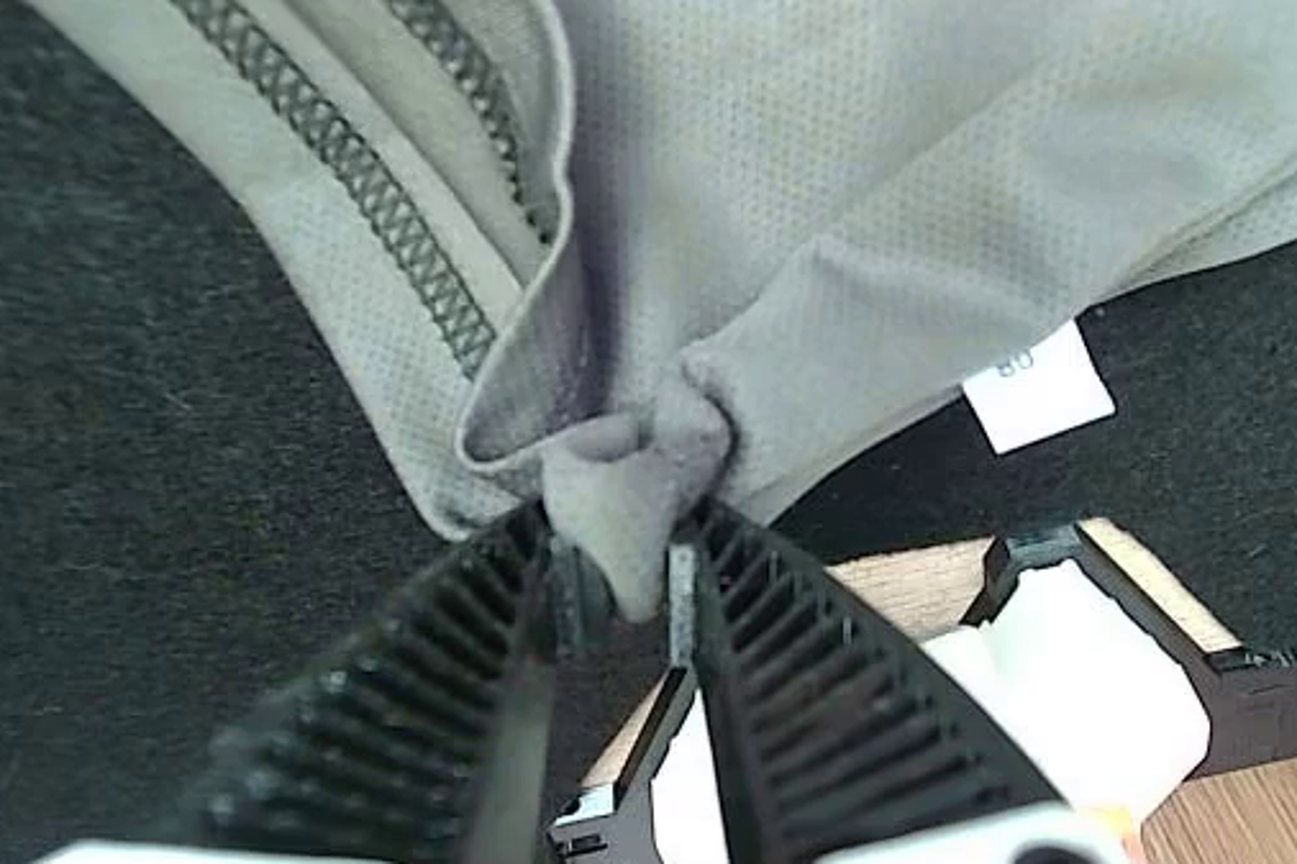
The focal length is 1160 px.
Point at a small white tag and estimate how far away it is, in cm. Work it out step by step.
Position in the image: (1041, 385)
Edge pixels: (979, 424), (1093, 366)
Size in pixels = √((1093 − 979)² + (424 − 366)²) = 128 px
Actual size ≈ 1.9 cm
Distance from the camera = focal length × actual size / size in pixels = 1160 × 1.9 / 128 = 17.2 cm
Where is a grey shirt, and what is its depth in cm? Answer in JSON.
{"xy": [839, 88], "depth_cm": 14.1}
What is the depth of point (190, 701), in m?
0.199
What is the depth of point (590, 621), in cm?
12.5
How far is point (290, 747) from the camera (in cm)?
8.7
